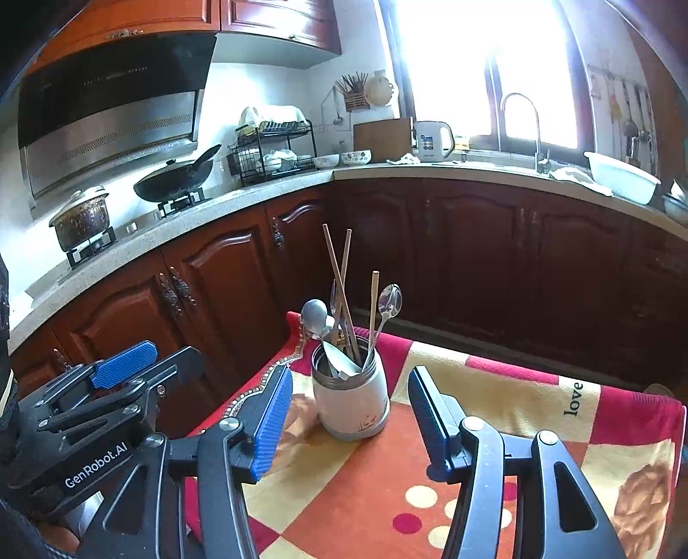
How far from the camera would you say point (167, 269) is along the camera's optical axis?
619mm

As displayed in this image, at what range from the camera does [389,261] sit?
3.807 feet

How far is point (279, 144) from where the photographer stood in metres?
1.387

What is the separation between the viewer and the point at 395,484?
0.282 meters

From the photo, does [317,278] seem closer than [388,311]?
No

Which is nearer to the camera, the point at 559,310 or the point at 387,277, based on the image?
the point at 559,310

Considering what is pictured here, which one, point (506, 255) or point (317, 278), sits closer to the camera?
point (506, 255)

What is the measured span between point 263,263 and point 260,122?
2.539 ft

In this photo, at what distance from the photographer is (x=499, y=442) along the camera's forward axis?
6.6 centimetres

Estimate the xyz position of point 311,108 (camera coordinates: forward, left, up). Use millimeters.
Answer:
(1477, 246, 1383)

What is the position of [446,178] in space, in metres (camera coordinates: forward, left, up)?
(0.816, -0.354, 0.451)

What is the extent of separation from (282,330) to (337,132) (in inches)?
52.33

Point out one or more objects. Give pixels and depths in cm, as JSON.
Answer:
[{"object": "white cup", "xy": [351, 400], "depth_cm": 30.5}, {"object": "blanket-covered tabletop", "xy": [510, 405], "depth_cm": 31.8}]

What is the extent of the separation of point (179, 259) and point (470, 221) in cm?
96.9

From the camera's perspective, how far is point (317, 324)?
0.357 m

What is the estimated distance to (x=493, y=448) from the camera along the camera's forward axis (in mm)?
64

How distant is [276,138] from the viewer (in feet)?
4.109

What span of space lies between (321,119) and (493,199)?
4.408 feet
